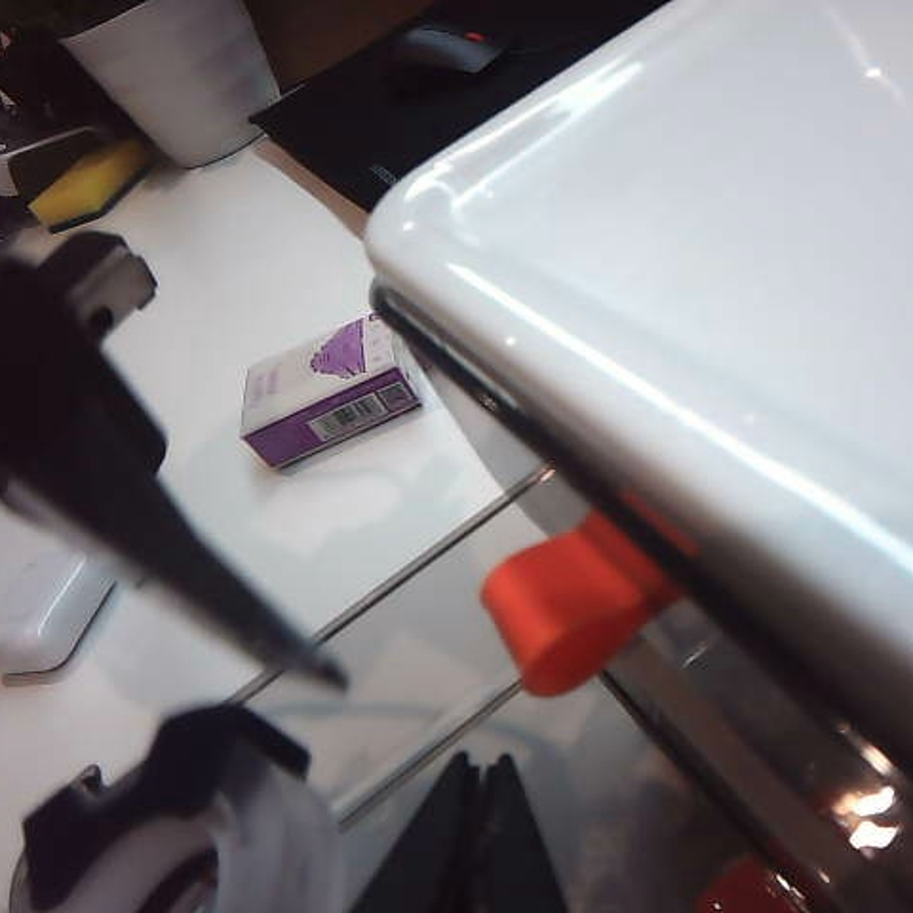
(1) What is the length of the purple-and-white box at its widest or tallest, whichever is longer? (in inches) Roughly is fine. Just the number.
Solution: 3
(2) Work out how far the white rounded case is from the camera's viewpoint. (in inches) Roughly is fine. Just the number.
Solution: 14
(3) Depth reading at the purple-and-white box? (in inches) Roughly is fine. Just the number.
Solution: 14
